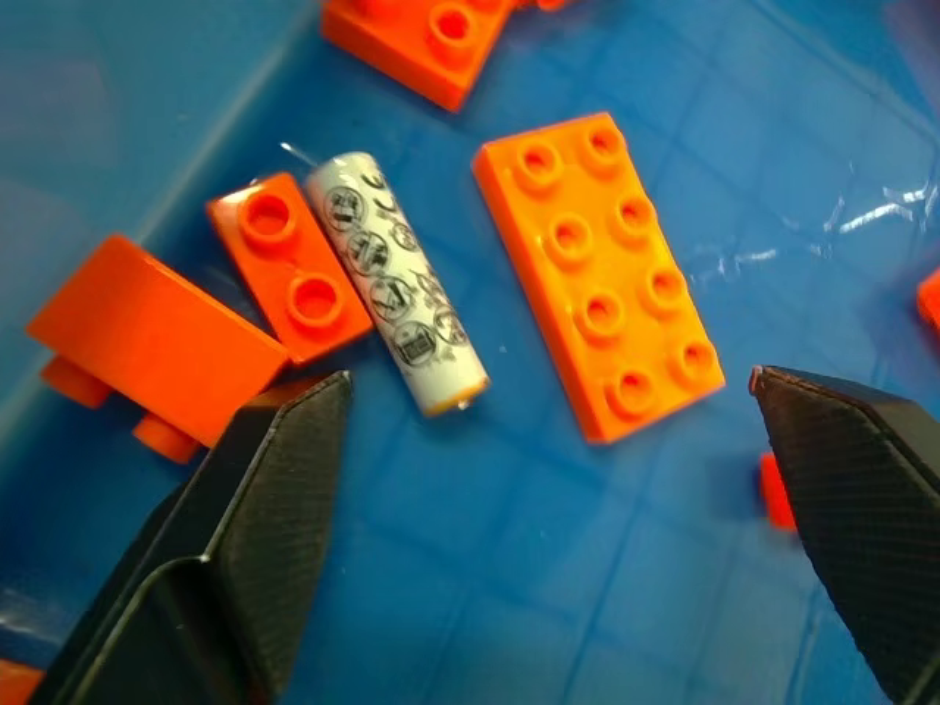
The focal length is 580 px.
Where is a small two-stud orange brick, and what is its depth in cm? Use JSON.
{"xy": [287, 266], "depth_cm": 9.6}
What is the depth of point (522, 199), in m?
0.113
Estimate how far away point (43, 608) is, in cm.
8.4
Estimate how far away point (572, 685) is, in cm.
11.1
